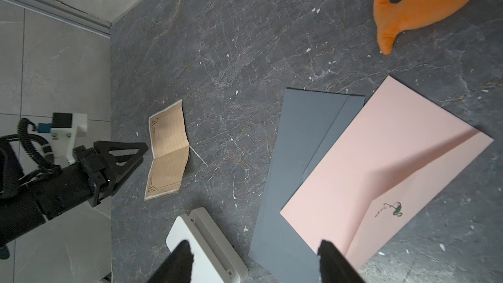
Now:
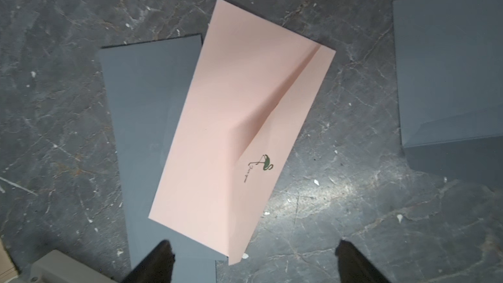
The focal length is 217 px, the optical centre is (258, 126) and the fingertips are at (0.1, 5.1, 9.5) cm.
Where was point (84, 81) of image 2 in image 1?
[267, 105]
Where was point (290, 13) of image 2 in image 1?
[451, 99]
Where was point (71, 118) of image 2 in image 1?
[249, 125]
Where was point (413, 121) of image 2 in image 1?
out of view
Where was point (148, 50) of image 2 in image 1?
[319, 97]
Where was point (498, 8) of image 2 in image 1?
out of view
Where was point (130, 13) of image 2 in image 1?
[314, 71]
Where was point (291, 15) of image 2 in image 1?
[453, 100]
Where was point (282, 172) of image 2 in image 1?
[407, 224]
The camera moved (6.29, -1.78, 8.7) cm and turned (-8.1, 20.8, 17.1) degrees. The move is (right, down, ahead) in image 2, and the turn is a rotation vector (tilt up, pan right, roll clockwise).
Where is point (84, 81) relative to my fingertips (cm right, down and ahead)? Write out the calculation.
Same point in image 1: (267, 105)
Lens distortion: small
With the camera's turn undone = (267, 105) rotated by (8.1, -20.8, -17.1) degrees = (174, 82)
Parallax in x = 174 - 84 = 90 px
Pixels from centre = 174 - 258 = -84 px
Depth = (focal length * move right - pixels from centre * move ahead) / parallax = (217 * 6.29 - (-84) * 8.7) / 90 = (1364.93 - (-730.8)) / 90 = 2095.73 / 90 = 23.3 cm
Right of the camera: about -18.6 cm
Down from the camera: about -4.5 cm
From the fingertips = (right, down, depth) - fingertips = (-18.6, -4.5, 23.3) - (0.1, 5.1, 9.5) = (-18.7, -9.6, 13.8) cm
Between the fingers? no
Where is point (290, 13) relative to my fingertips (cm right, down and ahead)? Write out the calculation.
Same point in image 1: (451, 99)
Lens distortion: small
With the camera's turn undone = (451, 99) rotated by (8.1, -20.8, -17.1) degrees = (329, 39)
Parallax in x = 329 - 290 = 39 px
Pixels from centre = 329 - 258 = 71 px
Depth = (focal length * move right - pixels from centre * move ahead) / parallax = (217 * 6.29 - 71 * 8.7) / 39 = (1364.93 - 617.7) / 39 = 747.23 / 39 = 19.2 cm
Right of the camera: about 2.8 cm
Down from the camera: about -9.3 cm
From the fingertips = (right, down, depth) - fingertips = (2.8, -9.3, 19.2) - (0.1, 5.1, 9.5) = (2.7, -14.4, 9.7) cm
Between the fingers? no
